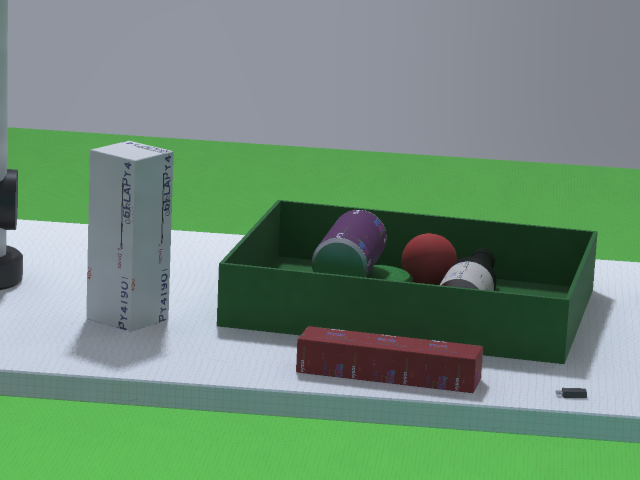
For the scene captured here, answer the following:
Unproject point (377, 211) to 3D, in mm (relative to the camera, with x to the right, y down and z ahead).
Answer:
(71, -35, 3131)

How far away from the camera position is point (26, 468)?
500.7 centimetres

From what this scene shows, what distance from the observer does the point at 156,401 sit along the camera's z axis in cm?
270.8

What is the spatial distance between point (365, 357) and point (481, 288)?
0.783 feet

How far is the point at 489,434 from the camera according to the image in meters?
5.318

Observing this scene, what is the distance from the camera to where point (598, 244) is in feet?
22.270

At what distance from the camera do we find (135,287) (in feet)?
9.359

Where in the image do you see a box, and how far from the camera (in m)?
[129,235], 2.834 m

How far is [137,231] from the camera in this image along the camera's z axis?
9.303 feet

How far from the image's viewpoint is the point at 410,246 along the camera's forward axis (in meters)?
3.016

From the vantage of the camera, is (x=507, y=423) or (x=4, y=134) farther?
(x=4, y=134)

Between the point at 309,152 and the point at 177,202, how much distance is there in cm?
74.2

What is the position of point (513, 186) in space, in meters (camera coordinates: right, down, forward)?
(0.562, -0.155, 7.349)

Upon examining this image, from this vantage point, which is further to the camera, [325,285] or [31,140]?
[31,140]

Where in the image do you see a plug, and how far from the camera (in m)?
(572, 393), 2.710 m

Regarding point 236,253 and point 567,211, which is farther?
point 567,211

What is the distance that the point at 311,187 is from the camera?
7232 millimetres

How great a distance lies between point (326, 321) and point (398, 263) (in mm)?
297

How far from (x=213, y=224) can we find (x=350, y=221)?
151.68 inches
